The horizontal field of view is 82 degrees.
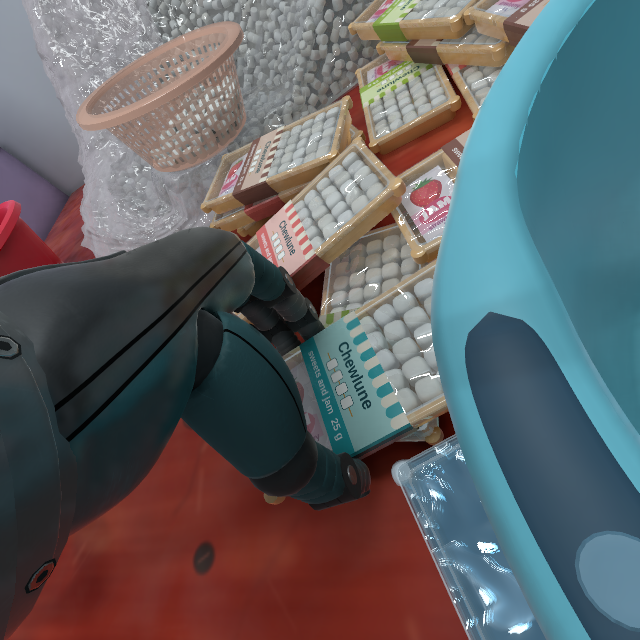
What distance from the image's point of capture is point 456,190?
8.9 centimetres

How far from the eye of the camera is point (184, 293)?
84 mm

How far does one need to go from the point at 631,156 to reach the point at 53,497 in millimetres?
192

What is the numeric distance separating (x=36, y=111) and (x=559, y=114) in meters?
0.905

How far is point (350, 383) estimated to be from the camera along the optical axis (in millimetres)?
173

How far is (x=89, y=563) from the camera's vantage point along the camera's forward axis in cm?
24.8

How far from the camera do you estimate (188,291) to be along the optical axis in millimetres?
86

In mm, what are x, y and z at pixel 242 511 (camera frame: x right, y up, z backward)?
(-44, -108, -206)

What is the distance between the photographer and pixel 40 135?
2.390 feet

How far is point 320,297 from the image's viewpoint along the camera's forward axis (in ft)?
0.845

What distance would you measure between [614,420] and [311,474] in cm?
8.0

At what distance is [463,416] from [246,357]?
2.01 inches

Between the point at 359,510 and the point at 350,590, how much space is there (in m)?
0.031

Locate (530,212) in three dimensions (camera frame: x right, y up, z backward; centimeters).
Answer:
(5.7, 2.9, -9.9)

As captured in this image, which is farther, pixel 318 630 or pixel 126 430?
pixel 318 630

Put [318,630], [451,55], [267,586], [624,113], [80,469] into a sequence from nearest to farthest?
[80,469]
[624,113]
[318,630]
[267,586]
[451,55]

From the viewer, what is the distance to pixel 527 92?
9.1 centimetres

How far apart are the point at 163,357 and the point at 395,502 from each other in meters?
0.141

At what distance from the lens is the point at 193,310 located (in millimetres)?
84

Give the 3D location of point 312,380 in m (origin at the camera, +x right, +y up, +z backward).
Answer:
(-0.004, -0.031, -0.185)

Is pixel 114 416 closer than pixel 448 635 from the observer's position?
Yes

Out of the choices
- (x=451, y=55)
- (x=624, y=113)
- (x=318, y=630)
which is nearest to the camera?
(x=624, y=113)

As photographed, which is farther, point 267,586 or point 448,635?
point 267,586
